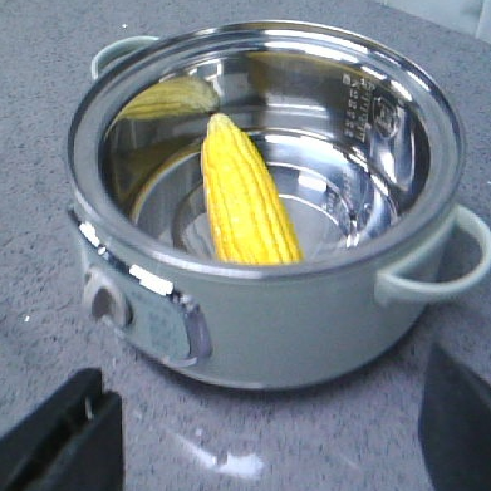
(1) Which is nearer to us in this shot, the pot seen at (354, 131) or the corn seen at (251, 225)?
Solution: the corn
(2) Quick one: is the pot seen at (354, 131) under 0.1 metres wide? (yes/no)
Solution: no
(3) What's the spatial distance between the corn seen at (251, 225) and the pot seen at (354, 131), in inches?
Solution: 5.3 inches
